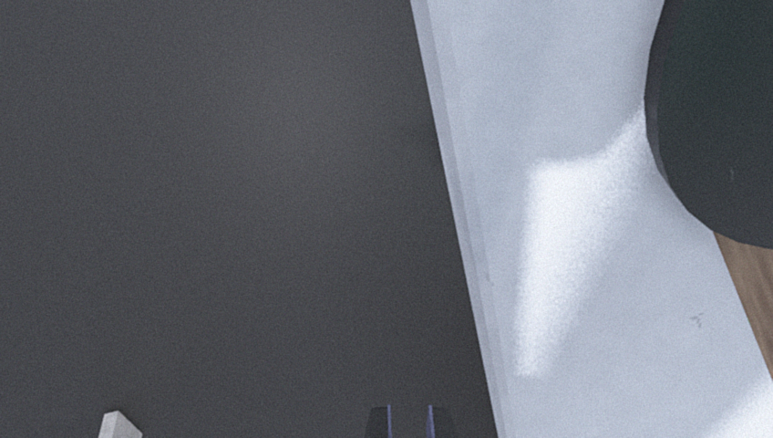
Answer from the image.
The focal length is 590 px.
**Question:** In the wrist camera image, what side-to-side and up-down translation aligns the tool tip with the spot at pixel x=742, y=336 (centimetres)? Format: JSON Use signs: + is right and down.
**Answer:** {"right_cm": 7.4, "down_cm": -1.6}

**Question:** Would you say the spot at pixel x=720, y=378 is left or right of the gripper? Format: JSON
**Answer:** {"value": "right"}

**Question:** How far is it from the fingertips to the spot at pixel x=737, y=367 (centimetres)? Format: JSON
**Answer:** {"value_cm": 7.9}

**Question:** Please tell me the depth of the spot at pixel x=720, y=378 as seen from the camera. Report lengths in centimetres. Format: JSON
**Answer:** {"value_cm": 14.0}

